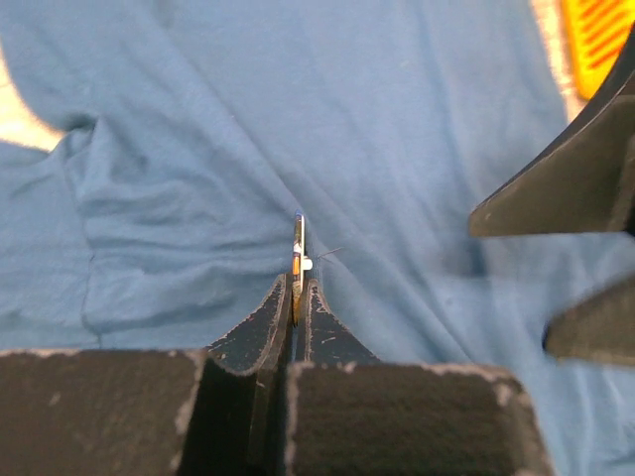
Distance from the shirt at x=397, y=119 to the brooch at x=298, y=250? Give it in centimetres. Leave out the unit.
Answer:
19.6
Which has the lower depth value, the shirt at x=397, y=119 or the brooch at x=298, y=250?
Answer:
brooch
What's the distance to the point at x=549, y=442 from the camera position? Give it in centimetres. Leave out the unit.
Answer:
25.9
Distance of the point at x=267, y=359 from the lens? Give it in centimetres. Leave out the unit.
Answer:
7.5
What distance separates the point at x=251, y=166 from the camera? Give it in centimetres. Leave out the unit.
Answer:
24.0
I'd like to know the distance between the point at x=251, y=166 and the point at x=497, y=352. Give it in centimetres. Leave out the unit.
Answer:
20.7
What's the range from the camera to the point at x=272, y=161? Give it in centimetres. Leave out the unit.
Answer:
24.7
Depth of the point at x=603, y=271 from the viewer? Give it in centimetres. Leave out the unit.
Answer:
31.9
